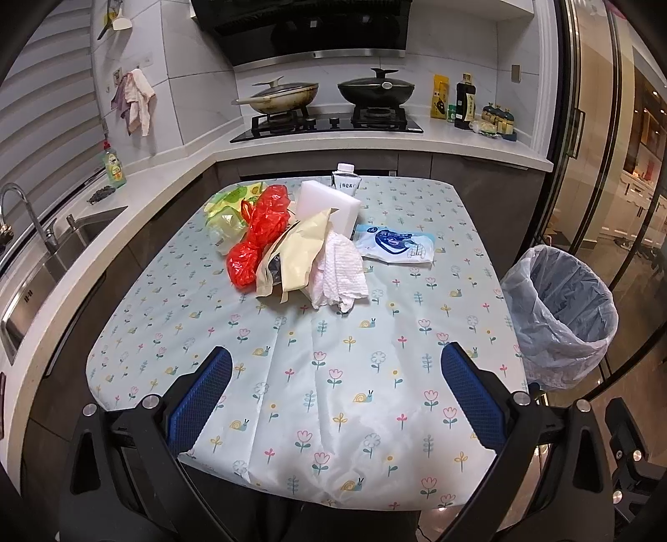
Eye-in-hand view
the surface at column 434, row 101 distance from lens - 103.3 centimeters.
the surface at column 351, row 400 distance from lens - 24.7 centimeters.
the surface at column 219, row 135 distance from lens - 103.0 centimeters.
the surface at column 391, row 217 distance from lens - 49.8 centimeters.
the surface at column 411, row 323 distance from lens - 31.3 centimeters.
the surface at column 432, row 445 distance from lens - 19.9 centimeters.
